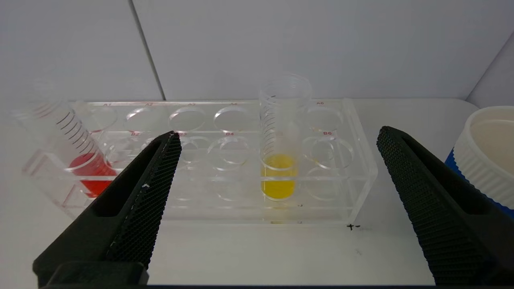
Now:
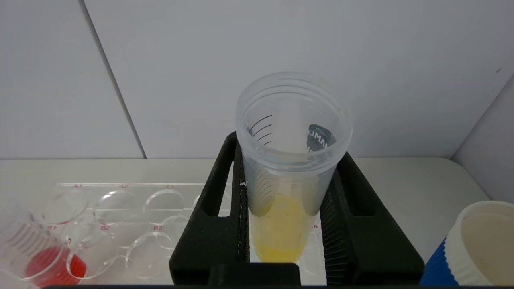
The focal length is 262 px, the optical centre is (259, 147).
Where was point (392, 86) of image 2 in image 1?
[407, 13]
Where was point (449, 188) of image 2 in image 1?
[462, 122]
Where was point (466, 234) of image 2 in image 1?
[475, 134]
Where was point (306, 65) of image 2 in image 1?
out of view
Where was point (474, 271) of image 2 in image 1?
[480, 155]
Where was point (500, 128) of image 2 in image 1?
out of view
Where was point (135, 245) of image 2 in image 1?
hidden
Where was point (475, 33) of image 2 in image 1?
out of view
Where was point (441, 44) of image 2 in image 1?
out of view
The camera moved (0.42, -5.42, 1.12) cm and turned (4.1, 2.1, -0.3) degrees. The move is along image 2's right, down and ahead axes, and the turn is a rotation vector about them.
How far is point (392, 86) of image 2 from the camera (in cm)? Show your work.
Match in image 1: (407, 13)
Lens distortion: small
With the camera's turn undone = (407, 13) rotated by (-4.1, -2.1, 0.3) degrees = (391, 39)
Shift in y = 39 − 86 = -47 px
Pixels from centre = 39 − 147 = -108 px
Depth = (focal length × move down − pixels from centre × move ahead) / shift = (262 × (-5.42) − (-108) × 1.12) / (-47) = (-1420.04 − (-120.96)) / (-47) = -1299.08 / (-47) = 27.6 cm
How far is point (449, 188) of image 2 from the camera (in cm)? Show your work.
Match in image 1: (462, 122)
Lens distortion: small
With the camera's turn undone = (462, 122) rotated by (-4.1, -2.1, 0.3) degrees = (446, 142)
Shift in y = 142 − 188 = -46 px
Pixels from centre = 142 − 147 = -5 px
Depth = (focal length × move down − pixels from centre × move ahead) / shift = (262 × (-5.42) − (-5) × 1.12) / (-46) = (-1420.04 − (-5.6)) / (-46) = -1414.44 / (-46) = 30.7 cm
